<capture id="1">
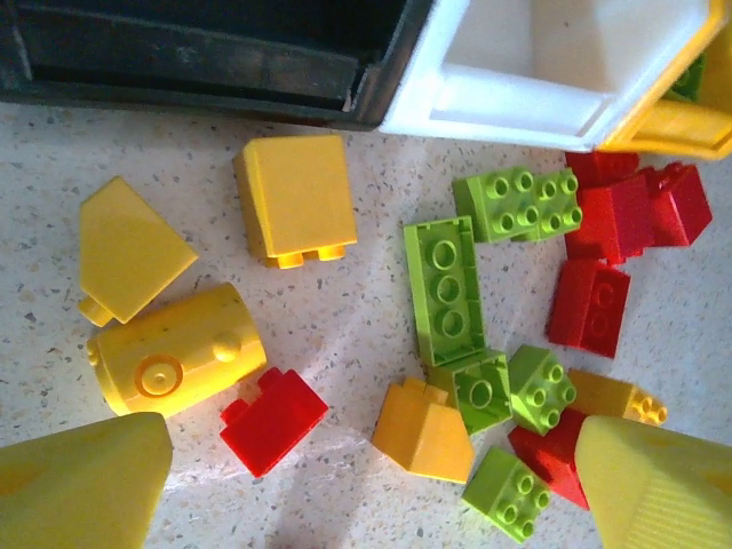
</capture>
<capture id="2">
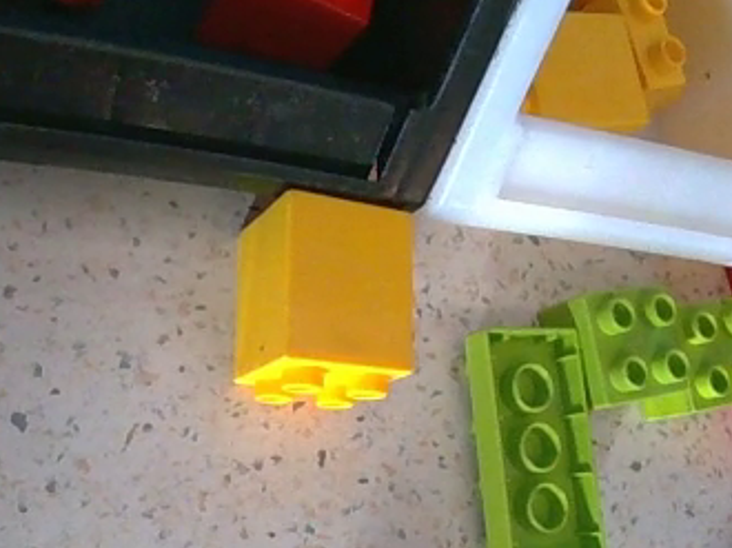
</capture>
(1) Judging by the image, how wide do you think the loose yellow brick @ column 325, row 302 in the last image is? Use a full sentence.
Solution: To fit around the loose yellow brick @ column 325, row 302 in the last image, the fingers should spread 1.6 in.
